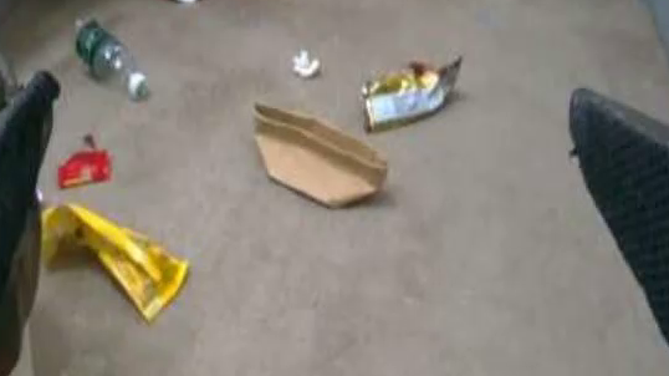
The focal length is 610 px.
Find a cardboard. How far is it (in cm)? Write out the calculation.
Pixel: (311, 157)
Opposite edges: (255, 130), (378, 189)
Apparent span = sqrt((378 - 255)^2 + (189 - 130)^2) = 136 px
Physical span ≈ 19.3 cm
Depth = focal length * physical span / apparent span = 610 * 19.3 / 136 = 86.6 cm
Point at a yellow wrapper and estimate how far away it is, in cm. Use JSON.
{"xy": [149, 275], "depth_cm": 67.5}
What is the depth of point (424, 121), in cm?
96.8
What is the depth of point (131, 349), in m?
0.63
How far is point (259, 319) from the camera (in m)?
0.66
